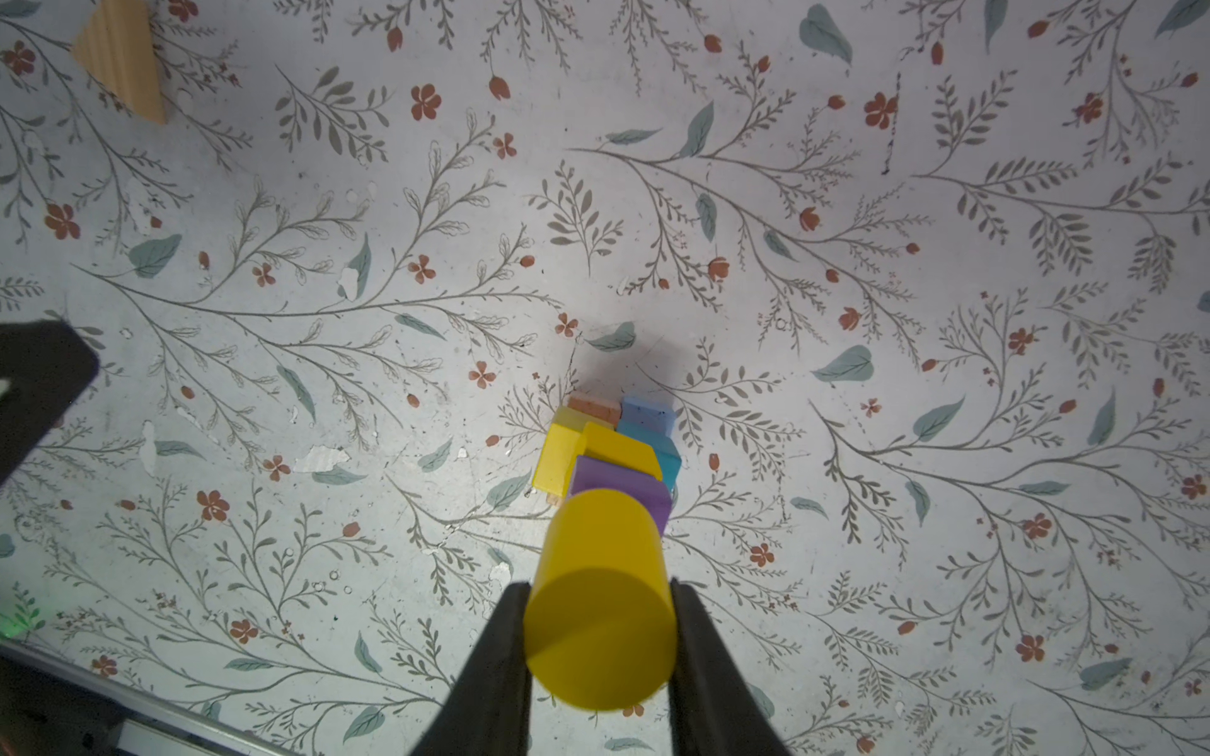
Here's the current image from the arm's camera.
What's the as-the-crow-flies distance from the triangle @ 111,48 to the yellow cylinder @ 599,612? Round it.

33 centimetres

I need the width of the yellow cylinder. Round it.

3 centimetres

Tell me the distance between the camera and the triangle. Round it.

20 centimetres

